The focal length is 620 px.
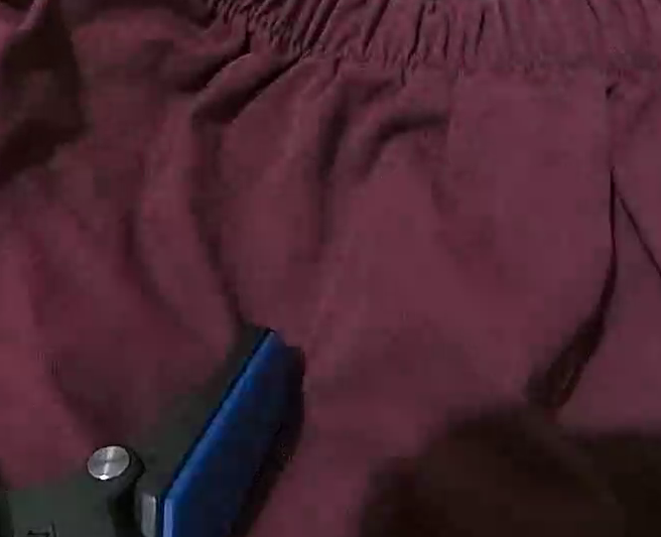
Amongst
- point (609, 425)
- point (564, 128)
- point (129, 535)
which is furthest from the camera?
point (564, 128)

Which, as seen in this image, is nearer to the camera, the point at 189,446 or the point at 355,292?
the point at 189,446

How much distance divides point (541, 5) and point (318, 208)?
0.267ft

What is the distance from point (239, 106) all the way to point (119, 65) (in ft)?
0.107

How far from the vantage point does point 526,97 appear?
0.130 metres

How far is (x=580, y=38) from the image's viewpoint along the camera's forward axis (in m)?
0.140

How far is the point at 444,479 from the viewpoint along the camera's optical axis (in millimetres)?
99

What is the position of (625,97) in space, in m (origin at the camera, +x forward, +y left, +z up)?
(0.129, -0.068, 0.040)

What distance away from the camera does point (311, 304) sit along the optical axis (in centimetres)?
12.1

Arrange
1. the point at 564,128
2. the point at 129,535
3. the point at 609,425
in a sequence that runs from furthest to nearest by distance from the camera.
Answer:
1. the point at 564,128
2. the point at 609,425
3. the point at 129,535

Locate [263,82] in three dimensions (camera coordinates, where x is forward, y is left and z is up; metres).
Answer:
(0.146, 0.018, 0.044)

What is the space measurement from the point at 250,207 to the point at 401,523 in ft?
0.231

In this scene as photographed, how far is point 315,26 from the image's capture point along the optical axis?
0.149 m

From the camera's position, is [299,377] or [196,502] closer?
[196,502]

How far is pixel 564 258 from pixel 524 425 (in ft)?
0.109

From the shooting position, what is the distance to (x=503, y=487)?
0.320 feet

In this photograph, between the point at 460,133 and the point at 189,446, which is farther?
the point at 460,133

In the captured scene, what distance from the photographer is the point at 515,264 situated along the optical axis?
0.368 feet

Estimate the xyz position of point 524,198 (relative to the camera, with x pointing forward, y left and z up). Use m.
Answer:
(0.118, -0.038, 0.014)

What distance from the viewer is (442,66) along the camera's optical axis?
14.3cm

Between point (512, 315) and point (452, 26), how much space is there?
0.081m

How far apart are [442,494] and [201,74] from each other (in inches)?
4.25

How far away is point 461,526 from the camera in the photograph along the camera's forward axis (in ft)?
0.320
